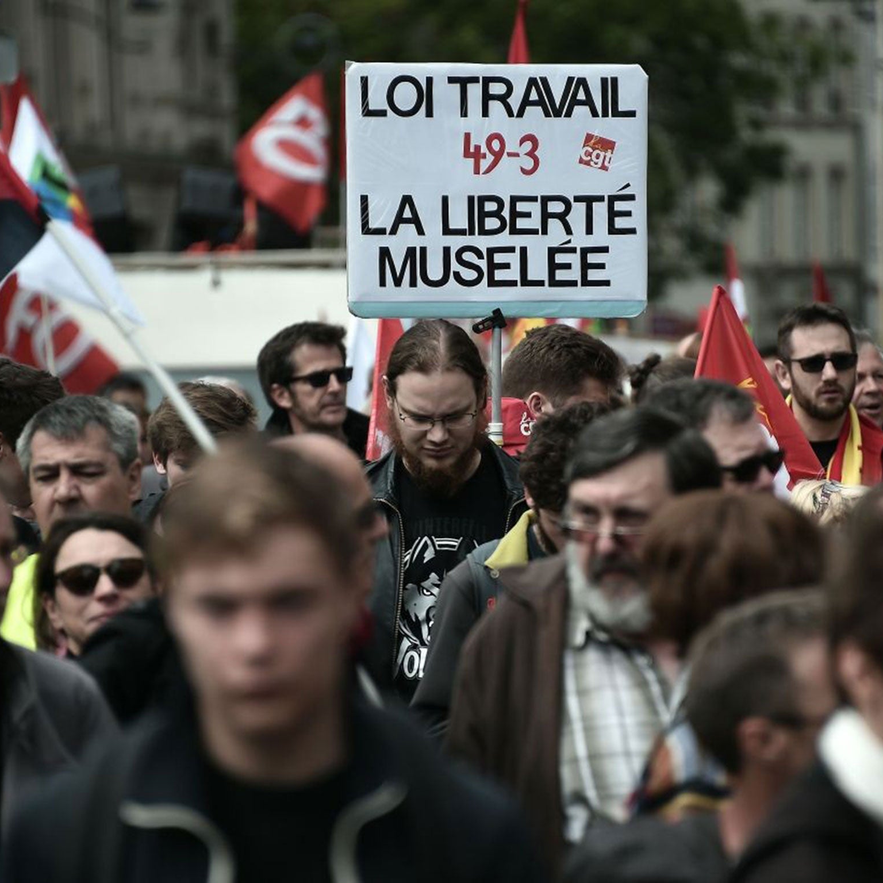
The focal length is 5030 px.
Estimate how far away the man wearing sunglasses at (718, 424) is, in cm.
1072.7
